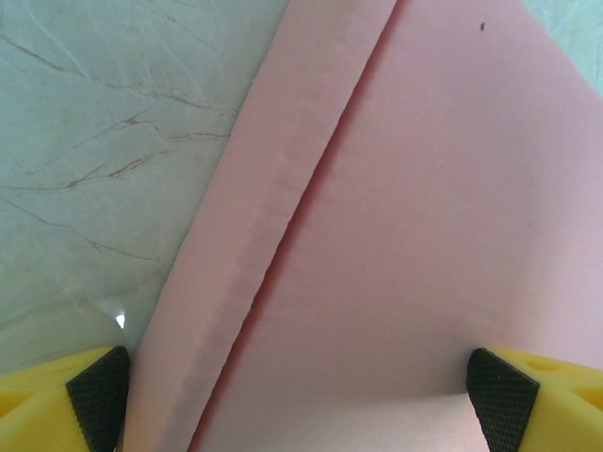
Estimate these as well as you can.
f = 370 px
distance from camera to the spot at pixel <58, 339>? Approximately 86 millimetres.
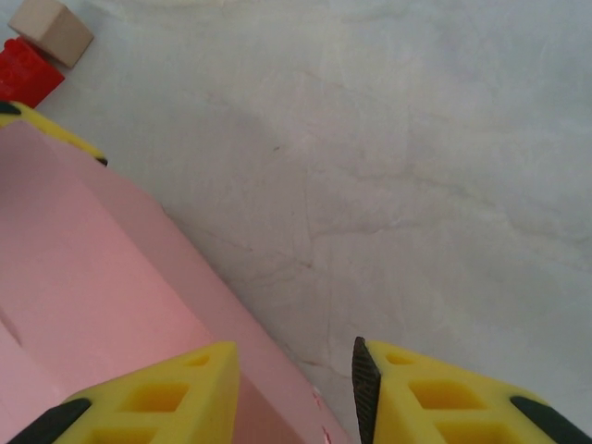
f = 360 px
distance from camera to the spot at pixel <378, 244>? Approximately 210 millimetres.
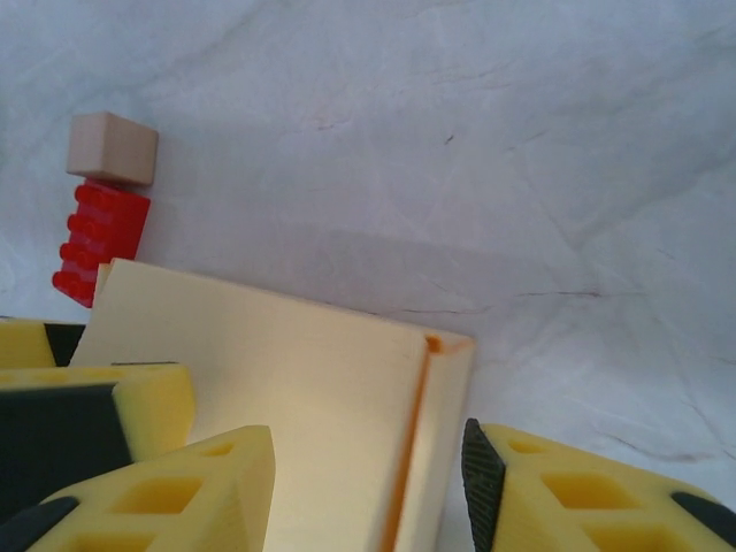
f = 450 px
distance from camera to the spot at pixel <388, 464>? Approximately 125 millimetres.
